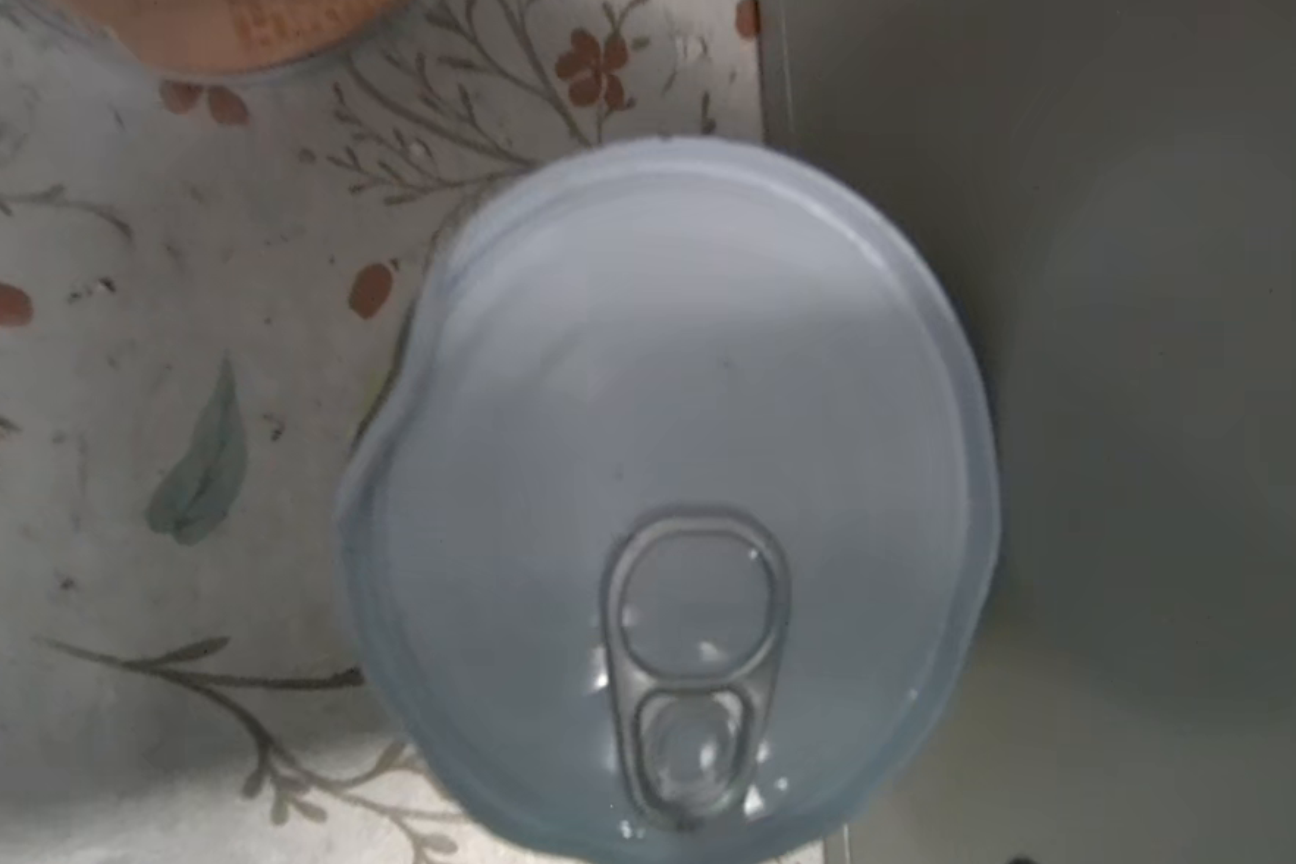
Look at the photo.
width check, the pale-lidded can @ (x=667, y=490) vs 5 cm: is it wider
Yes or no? yes
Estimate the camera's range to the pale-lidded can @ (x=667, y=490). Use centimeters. Roughly 10.7 cm from the viewpoint.
